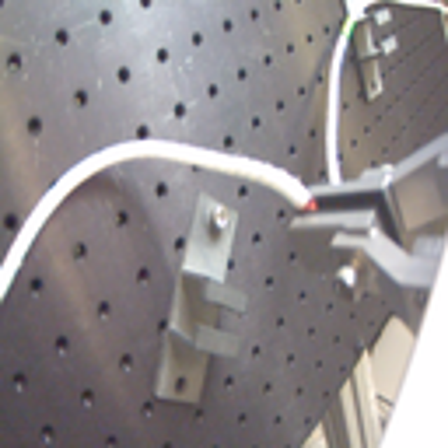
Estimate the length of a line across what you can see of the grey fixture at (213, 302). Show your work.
True size ≈ 3.6 cm
Edge pixels: (176, 295), (242, 308)
Apparent size = √((242 - 176)² + (308 - 295)²) = 67 px
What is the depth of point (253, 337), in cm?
23.4
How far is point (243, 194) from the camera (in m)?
0.231
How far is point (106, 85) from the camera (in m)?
0.172
